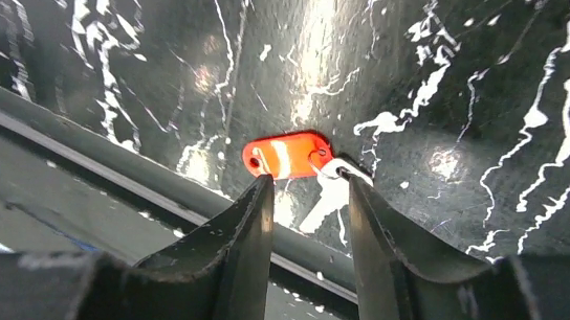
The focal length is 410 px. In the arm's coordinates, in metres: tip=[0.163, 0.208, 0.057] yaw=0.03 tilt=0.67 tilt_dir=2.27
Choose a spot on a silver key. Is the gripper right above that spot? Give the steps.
Silver key: at (333, 199)
Spot straight below the gripper: (353, 142)
Error right in the picture ≈ -0.010 m
Error up in the picture ≈ -0.032 m
Picture right, in the arm's axes = (cos(yaw), sin(yaw)) = (cos(0.03), sin(0.03)) = (1.000, 0.030)
Picture up, in the arm's axes = (-sin(yaw), cos(yaw)) = (-0.030, 1.000)
Move = error right × picture right + error up × picture up = -0.010 × (1.000, 0.030) + (-0.032) × (-0.030, 1.000) = (-0.009, -0.032) m
New position = tip + move = (0.163, 0.208) + (-0.009, -0.032) = (0.154, 0.176) m
Distance to move = √((-0.009)² + (-0.032)²) = 0.033 m
Lined up (within 0.02 m)? 0.033 ≥ 0.02, so no
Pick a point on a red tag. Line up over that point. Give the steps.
Red tag: at (288, 156)
Spot straight below the gripper: (353, 142)
Error right in the picture ≈ -0.031 m
Error up in the picture ≈ -0.011 m
Picture right, in the arm's axes = (cos(yaw), sin(yaw)) = (cos(0.03), sin(0.03)) = (1.000, 0.030)
Picture up, in the arm's axes = (-sin(yaw), cos(yaw)) = (-0.030, 1.000)
Move = error right × picture right + error up × picture up = -0.031 × (1.000, 0.030) + (-0.011) × (-0.030, 1.000) = (-0.031, -0.012) m
New position = tip + move = (0.163, 0.208) + (-0.031, -0.012) = (0.132, 0.196) m
Distance to move = √((-0.031)² + (-0.012)²) = 0.033 m
Lined up before moving (within 0.02 m)? 0.033 ≥ 0.02, so no
